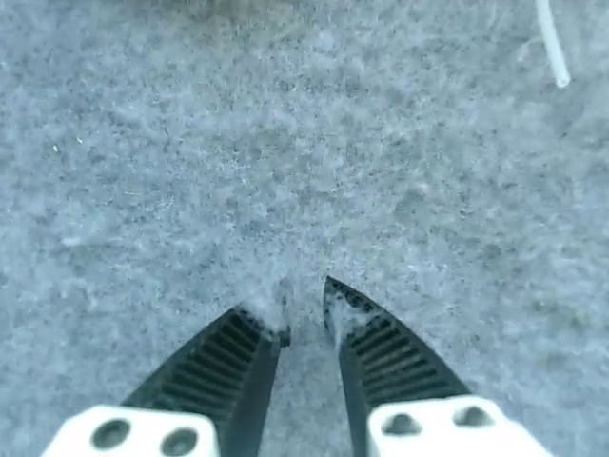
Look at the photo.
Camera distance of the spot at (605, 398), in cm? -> I'd estimate 12.5 cm.
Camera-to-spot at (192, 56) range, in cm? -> 14.2 cm.
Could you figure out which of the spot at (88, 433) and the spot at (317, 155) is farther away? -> That's the spot at (317, 155).
